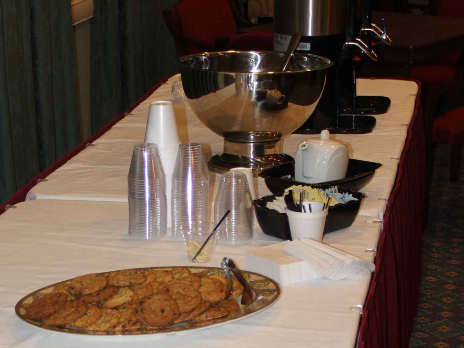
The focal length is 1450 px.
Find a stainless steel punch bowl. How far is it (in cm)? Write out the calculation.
Pixel: (252, 101)
Edge pixels: (192, 107), (322, 92)
Size in pixels = sqrt((322 - 192)^2 + (107 - 92)^2) = 131 px
Real size ≈ 31.3 cm
Depth = focal length * real size / size in pixels = 1450 * 31.3 / 131 = 346.5 cm
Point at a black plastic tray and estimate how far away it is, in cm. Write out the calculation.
Pixel: (345, 184)
Edge pixels: (264, 180), (381, 166)
Size in pixels = sqrt((381 - 264)^2 + (180 - 166)^2) = 118 px
Real size ≈ 27.1 cm
Depth = focal length * real size / size in pixels = 1450 * 27.1 / 118 = 333.0 cm
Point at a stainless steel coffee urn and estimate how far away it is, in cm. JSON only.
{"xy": [330, 22], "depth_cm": 385.7}
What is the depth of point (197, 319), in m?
2.645
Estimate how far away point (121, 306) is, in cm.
270.5
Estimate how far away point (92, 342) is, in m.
2.620
